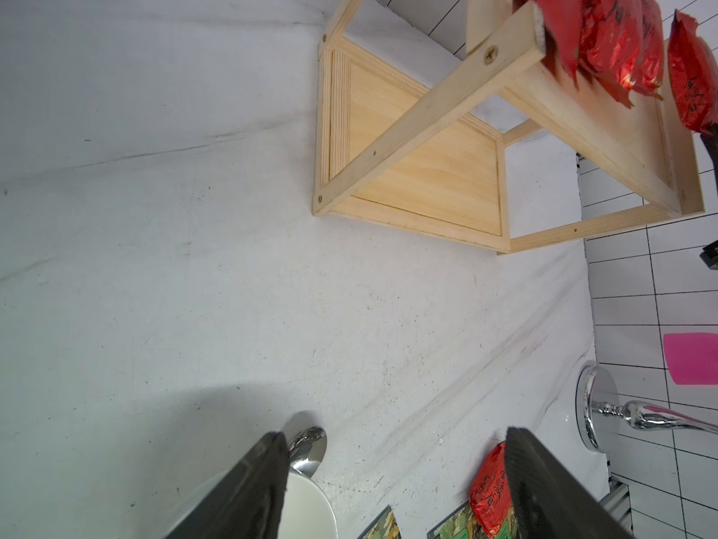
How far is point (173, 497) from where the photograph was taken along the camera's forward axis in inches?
8.74

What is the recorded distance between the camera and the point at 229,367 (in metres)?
0.249

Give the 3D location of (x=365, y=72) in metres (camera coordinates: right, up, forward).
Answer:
(0.009, 0.203, 0.334)

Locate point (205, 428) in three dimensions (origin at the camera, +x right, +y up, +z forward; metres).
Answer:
(-0.112, -0.111, 0.236)

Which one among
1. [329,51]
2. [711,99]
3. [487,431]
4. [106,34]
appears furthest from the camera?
[487,431]

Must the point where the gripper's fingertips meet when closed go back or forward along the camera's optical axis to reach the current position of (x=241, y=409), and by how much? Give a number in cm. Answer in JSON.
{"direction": "forward", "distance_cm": 15.5}

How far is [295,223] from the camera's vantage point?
11.46 inches

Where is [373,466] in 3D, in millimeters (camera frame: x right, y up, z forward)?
(15, -184, 301)

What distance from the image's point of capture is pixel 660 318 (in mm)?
542

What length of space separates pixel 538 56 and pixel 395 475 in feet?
1.132

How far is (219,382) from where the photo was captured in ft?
0.802

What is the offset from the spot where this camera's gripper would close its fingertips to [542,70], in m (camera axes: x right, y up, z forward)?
(0.079, 0.141, 0.044)

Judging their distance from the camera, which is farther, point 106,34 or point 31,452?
point 106,34

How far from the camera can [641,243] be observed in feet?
1.895

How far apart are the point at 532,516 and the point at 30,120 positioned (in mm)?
320

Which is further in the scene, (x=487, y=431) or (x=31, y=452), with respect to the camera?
(x=487, y=431)

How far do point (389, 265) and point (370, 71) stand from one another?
0.665ft

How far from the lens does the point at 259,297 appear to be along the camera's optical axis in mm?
267

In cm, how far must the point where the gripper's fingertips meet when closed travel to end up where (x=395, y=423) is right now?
25.1

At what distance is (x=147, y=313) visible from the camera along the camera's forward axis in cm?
22.8

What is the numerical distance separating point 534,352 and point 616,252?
1.137ft

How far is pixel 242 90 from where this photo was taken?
0.282 meters

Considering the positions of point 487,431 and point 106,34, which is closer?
point 106,34

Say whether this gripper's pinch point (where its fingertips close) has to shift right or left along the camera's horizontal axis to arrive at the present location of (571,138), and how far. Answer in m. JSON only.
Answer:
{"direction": "right", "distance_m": 0.108}

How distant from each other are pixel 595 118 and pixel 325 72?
0.806 feet

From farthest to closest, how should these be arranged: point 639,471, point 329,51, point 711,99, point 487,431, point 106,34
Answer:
point 639,471 → point 487,431 → point 329,51 → point 106,34 → point 711,99

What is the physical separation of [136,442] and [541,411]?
1.712 ft
